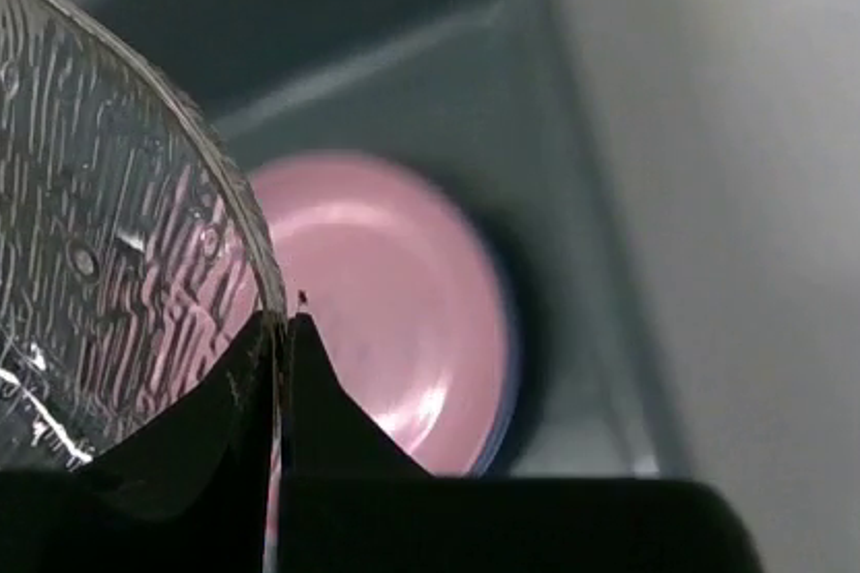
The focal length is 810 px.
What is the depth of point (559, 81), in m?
0.279
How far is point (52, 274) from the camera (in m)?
0.177
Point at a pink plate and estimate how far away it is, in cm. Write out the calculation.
Pixel: (400, 294)
Endpoints: (316, 155), (497, 454)
Size in pixels = sqrt((497 - 316)**2 + (454 - 155)**2) = 350 px
Actual size ~ 17.5 cm
Depth = focal length * actual size / size in pixels = 810 * 17.5 / 350 = 40.5 cm
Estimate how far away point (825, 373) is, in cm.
34.2
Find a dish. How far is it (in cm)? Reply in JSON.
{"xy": [27, 201], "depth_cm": 17.6}
